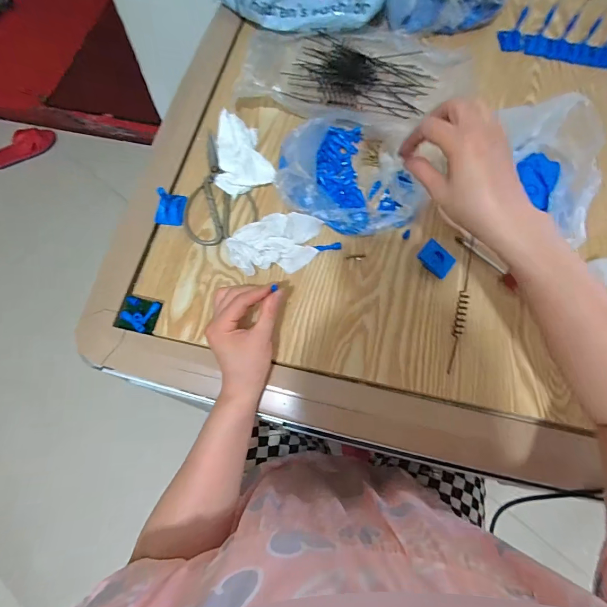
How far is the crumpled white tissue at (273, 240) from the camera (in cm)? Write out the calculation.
Edges: (225, 242), (315, 237)
Actual span ≈ 11.1 cm
Apparent span = √((315 - 225)² + (242 - 237)²) = 90 px
Focal length ≈ 370 px
Depth = focal length × actual span / apparent span = 370 × 11.1 / 90 = 45.6 cm
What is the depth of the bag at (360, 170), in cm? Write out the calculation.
Edges: (277, 185), (421, 185)
Actual span ≈ 18.7 cm
Apparent span = 421 - 277 = 144 px
Depth = focal length × actual span / apparent span = 370 × 18.7 / 144 = 48.0 cm
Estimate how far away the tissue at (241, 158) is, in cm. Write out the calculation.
Edges: (233, 113), (233, 198)
Actual span ≈ 11.5 cm
Apparent span = 198 - 113 = 85 px
Depth = focal length × actual span / apparent span = 370 × 11.5 / 85 = 50.1 cm
